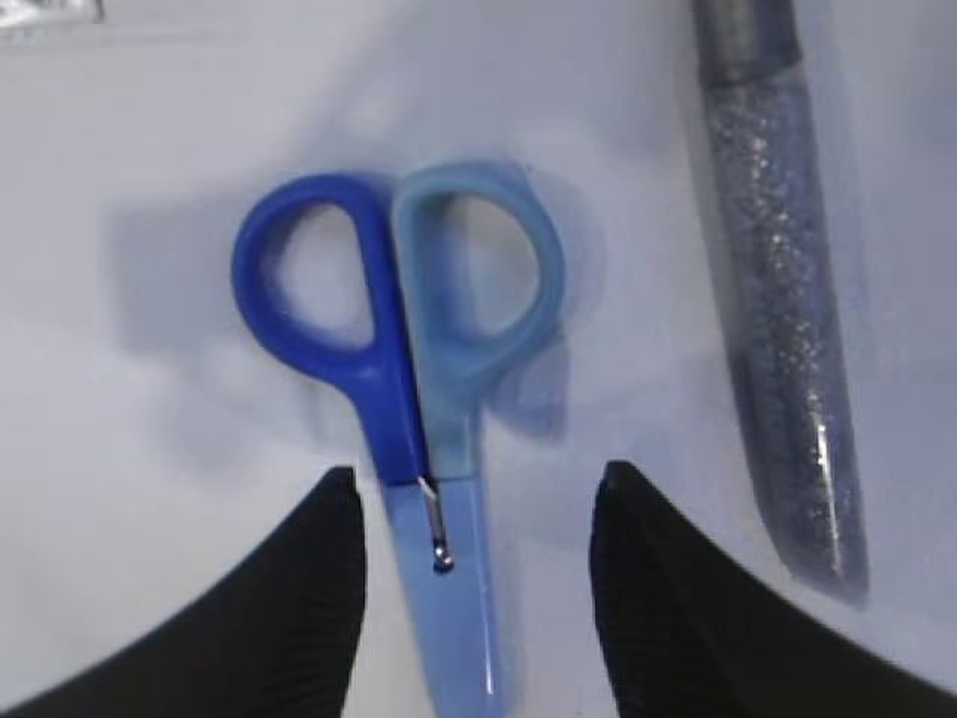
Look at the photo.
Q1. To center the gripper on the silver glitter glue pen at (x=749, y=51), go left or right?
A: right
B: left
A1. A

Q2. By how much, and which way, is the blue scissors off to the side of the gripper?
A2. 0.4 inches left.

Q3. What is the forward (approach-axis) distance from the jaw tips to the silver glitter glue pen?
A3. 0.2 inches.

